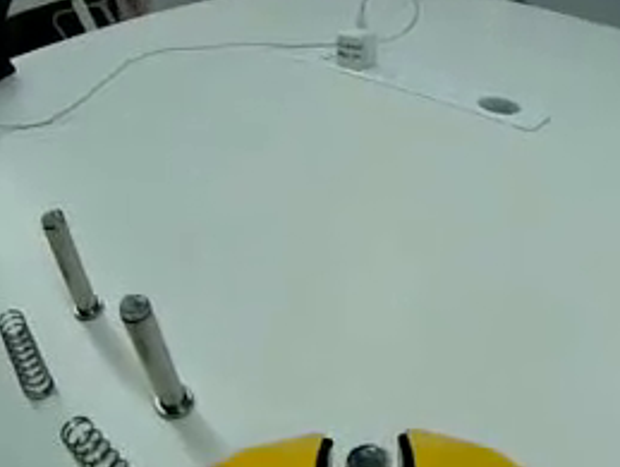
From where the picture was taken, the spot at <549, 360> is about 20.3 centimeters away.
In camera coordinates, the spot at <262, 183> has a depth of 33.6 centimeters.
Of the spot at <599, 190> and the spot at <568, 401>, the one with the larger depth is the spot at <599, 190>.
